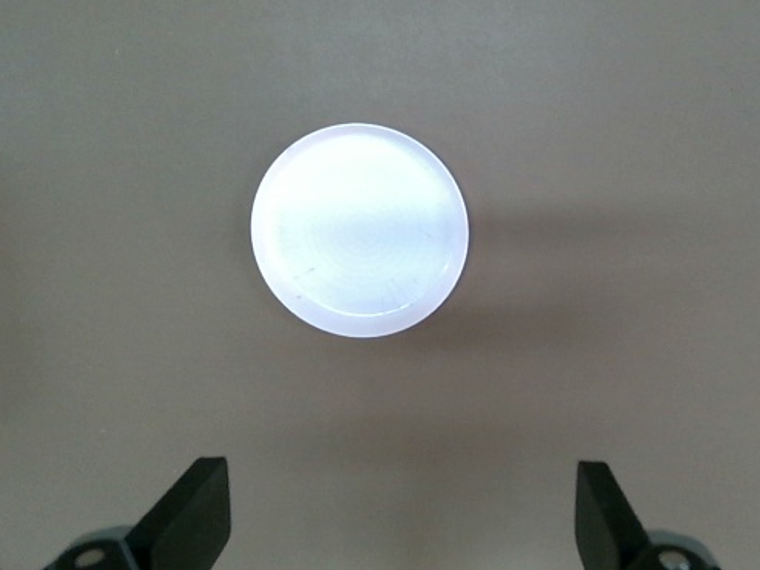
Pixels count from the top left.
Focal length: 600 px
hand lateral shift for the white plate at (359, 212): 6.2 cm left
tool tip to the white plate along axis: 36.4 cm
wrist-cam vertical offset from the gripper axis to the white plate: 6.0 cm up
